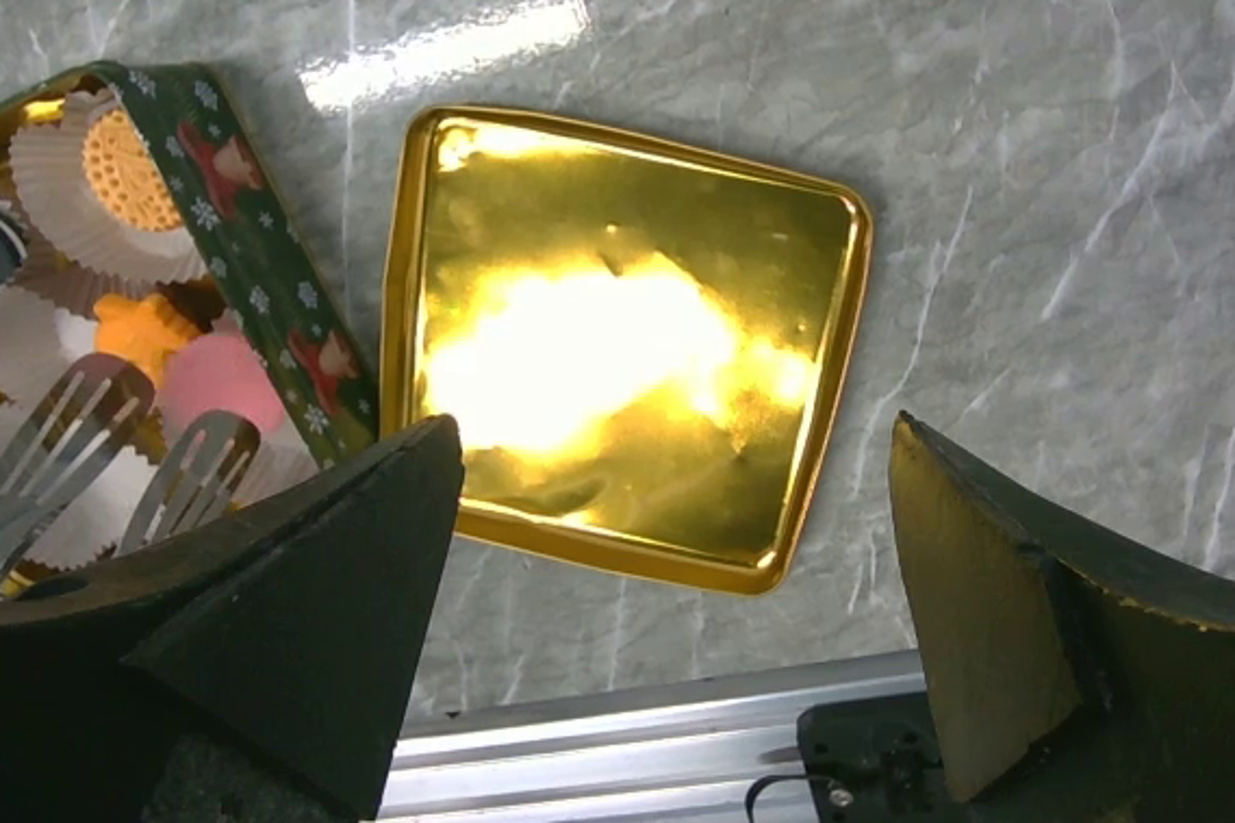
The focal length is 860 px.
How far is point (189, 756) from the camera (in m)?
0.07
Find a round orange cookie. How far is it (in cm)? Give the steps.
Pixel: (122, 174)
Edge pixels: (93, 125), (153, 231)
Size in pixels = √((153 - 93)² + (231 - 125)²) = 122 px
Actual size ≈ 4.3 cm
Distance from the camera = focal length · actual size / size in pixels = 860 · 4.3 / 122 = 30.3 cm
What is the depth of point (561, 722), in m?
0.40
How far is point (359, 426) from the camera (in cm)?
33.7
